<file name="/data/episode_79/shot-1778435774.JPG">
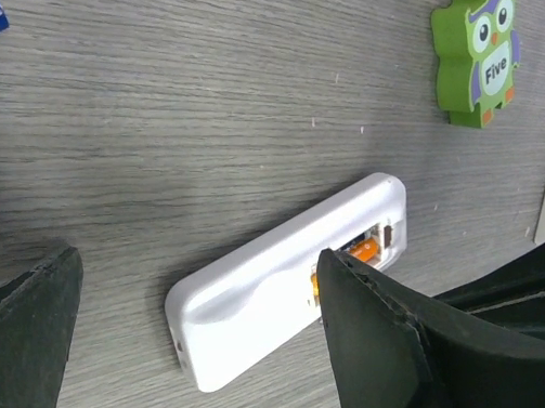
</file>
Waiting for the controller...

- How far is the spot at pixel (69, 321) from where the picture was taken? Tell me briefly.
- Depth: 12.6 centimeters.
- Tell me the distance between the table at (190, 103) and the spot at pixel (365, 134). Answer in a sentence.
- It's about 10.2 centimeters.
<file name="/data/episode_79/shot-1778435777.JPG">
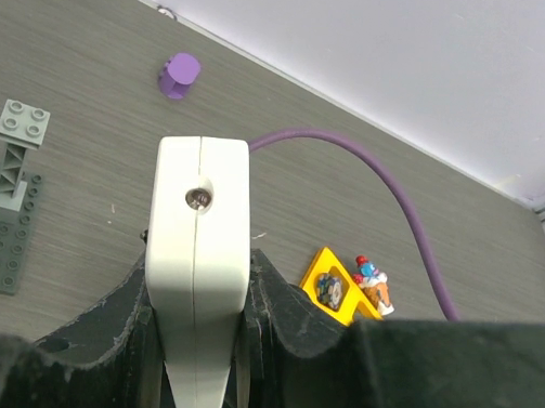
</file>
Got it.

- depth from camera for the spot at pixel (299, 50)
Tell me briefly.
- Close to 79.8 centimeters.
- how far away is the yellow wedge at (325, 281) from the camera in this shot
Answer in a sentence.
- Its depth is about 57.7 centimeters.
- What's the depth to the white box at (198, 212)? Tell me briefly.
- 9.0 centimeters or so.
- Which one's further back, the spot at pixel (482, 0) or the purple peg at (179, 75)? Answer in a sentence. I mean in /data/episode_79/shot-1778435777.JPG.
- I'd go with the spot at pixel (482, 0).
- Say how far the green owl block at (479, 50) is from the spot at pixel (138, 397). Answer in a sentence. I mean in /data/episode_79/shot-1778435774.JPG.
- It's about 23.0 centimeters.
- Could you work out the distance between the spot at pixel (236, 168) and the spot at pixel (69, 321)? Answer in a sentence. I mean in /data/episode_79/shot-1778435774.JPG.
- It comes to 8.6 centimeters.
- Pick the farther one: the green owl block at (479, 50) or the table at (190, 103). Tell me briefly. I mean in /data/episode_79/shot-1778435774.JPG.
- The green owl block, I'd say.
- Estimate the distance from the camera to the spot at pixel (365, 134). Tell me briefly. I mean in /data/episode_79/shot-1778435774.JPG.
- Maybe 23.3 centimeters.
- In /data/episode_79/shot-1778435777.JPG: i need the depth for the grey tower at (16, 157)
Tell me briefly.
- Close to 35.4 centimeters.
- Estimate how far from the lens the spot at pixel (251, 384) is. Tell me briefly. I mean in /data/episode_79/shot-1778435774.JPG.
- About 22.2 centimeters.
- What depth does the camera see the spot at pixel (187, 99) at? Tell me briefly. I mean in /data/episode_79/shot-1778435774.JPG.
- 16.1 centimeters from the camera.
